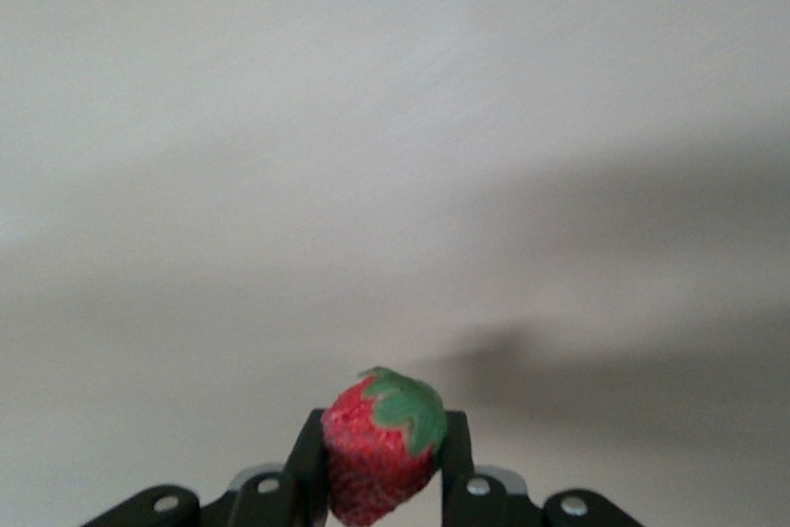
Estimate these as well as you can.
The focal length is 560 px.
Operator: distance camera the strawberry
Use centimeters.
Robot: 13.4
Operator: Not the length, the width: how wide is the strawberry in centimeters?
Robot: 2.9
